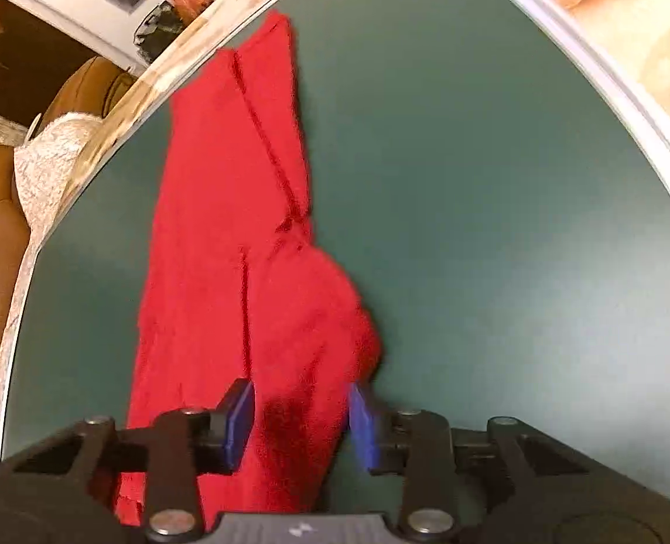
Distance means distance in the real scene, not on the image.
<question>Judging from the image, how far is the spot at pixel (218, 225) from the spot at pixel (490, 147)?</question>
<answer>0.167 m</answer>
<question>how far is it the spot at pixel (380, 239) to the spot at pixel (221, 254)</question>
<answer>0.095 m</answer>
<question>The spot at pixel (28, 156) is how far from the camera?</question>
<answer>1.321 m</answer>
